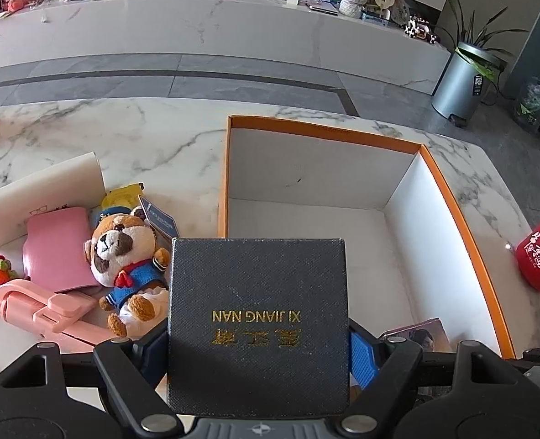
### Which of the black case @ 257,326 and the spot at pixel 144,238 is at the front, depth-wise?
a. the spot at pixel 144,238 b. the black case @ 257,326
b.

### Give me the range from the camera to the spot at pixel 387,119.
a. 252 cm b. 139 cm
b.

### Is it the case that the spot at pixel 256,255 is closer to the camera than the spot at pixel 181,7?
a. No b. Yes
b.

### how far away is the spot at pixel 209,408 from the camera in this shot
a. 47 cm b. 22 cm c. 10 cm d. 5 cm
c.

